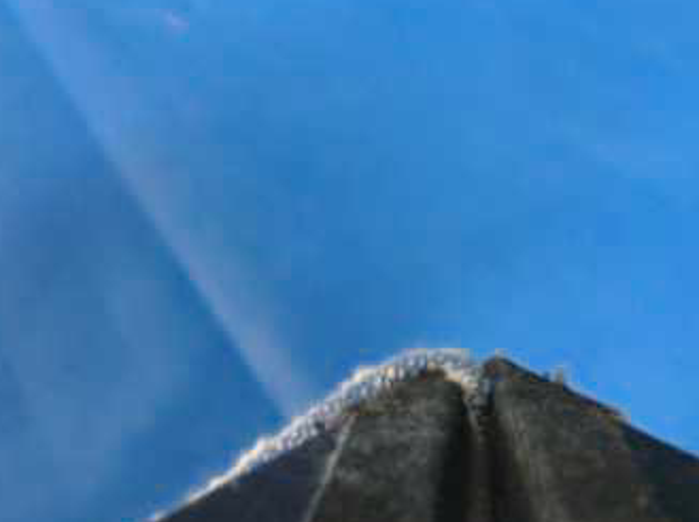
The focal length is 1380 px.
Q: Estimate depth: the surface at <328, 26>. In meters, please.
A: 0.35 meters
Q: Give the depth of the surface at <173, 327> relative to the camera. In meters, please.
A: 0.33 meters
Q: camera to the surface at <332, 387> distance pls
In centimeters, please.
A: 32 centimeters
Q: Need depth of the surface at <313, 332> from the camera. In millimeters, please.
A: 327 millimeters
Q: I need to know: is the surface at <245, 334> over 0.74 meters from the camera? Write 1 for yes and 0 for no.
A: 0
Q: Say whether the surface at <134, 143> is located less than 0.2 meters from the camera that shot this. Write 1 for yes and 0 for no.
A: 0
